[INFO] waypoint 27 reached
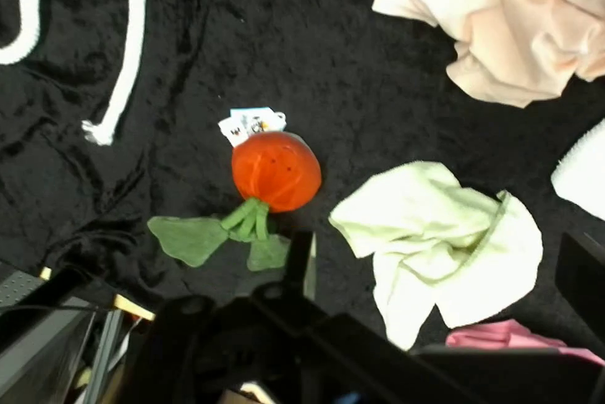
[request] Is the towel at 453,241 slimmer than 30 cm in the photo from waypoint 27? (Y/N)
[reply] Y
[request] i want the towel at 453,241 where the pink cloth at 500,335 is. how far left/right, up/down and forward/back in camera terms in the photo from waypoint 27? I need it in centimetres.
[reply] 5.7 cm to the right, 10.4 cm down, 3.3 cm forward
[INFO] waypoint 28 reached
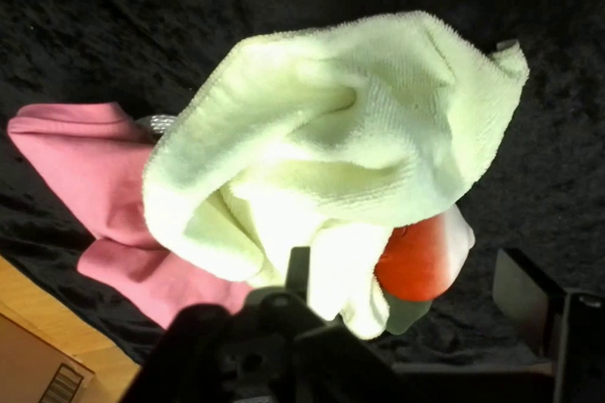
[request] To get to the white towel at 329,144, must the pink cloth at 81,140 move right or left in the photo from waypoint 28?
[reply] right
